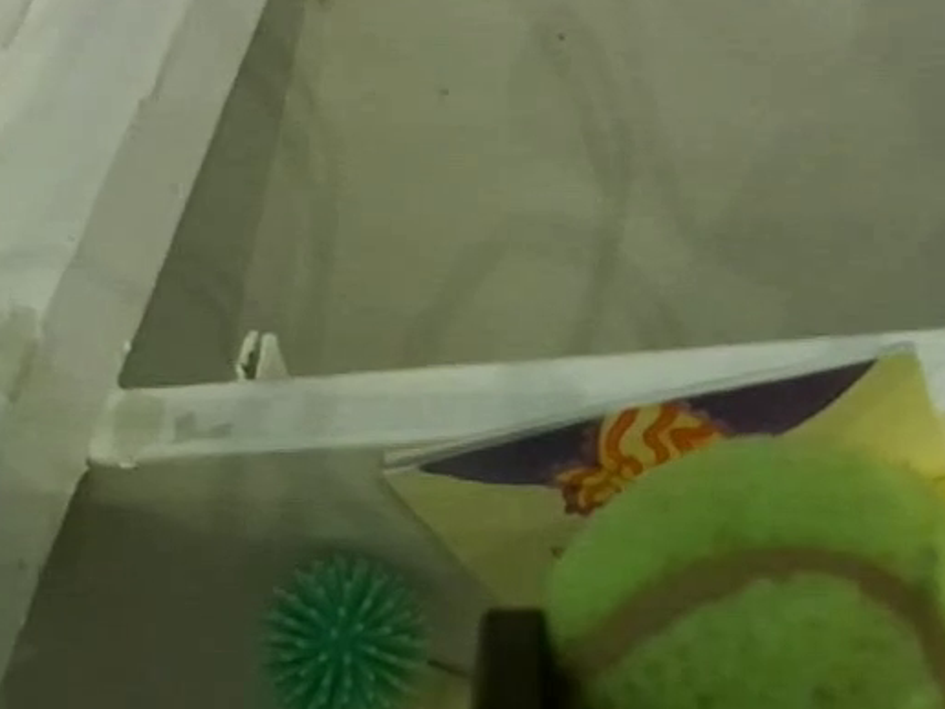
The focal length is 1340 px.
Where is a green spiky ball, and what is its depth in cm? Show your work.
Pixel: (345, 616)
Opposite edges: (266, 643), (425, 643)
Span in the image = 425 - 266 = 159 px
Actual span ≈ 3.4 cm
Depth = focal length * actual span / span in the image = 1340 * 3.4 / 159 = 28.7 cm
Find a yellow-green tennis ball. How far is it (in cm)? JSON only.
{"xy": [784, 603], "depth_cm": 15.2}
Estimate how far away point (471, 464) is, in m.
0.256
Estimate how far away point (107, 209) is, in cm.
28.5
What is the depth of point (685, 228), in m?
0.565
